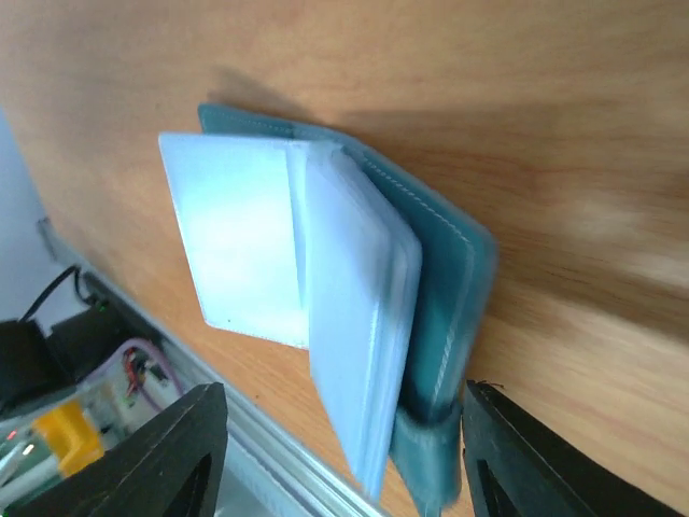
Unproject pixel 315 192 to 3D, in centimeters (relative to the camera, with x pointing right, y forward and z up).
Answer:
(-0.8, 13.5, 2.0)

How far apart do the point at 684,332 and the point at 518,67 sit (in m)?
0.070

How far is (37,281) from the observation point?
69.0 centimetres

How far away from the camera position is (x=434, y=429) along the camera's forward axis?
11.3 cm

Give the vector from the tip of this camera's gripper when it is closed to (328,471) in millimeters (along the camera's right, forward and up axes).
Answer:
(-8, 164, -99)

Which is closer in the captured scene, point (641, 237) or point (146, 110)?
point (641, 237)

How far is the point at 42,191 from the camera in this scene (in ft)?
1.809

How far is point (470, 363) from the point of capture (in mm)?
142

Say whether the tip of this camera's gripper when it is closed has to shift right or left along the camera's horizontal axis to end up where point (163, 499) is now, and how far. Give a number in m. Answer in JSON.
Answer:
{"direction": "left", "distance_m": 0.030}

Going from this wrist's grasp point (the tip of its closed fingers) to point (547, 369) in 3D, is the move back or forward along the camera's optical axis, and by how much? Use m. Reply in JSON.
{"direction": "forward", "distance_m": 0.026}

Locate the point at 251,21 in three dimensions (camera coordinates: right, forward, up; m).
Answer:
(-0.032, 0.150, 0.083)

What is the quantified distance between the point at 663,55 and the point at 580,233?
0.128ft

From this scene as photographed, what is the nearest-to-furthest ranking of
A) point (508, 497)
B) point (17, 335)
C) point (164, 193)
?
point (508, 497) < point (164, 193) < point (17, 335)

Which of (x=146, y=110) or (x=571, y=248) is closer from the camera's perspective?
(x=571, y=248)

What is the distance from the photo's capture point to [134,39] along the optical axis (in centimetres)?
21.5

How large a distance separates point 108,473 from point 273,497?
1.148 feet

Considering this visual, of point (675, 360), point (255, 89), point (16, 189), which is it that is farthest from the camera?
point (16, 189)

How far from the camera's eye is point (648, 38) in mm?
78

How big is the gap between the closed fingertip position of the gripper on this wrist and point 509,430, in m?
0.037

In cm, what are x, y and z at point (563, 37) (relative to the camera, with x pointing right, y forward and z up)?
(4.6, 8.7, 4.5)

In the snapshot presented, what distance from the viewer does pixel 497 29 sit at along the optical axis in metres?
0.095

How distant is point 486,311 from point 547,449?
0.068m

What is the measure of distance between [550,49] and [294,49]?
0.272ft

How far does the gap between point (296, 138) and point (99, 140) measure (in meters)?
0.233

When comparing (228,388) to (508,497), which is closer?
(508,497)

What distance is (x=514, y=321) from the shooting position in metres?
0.123

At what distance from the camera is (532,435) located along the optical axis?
0.223 ft
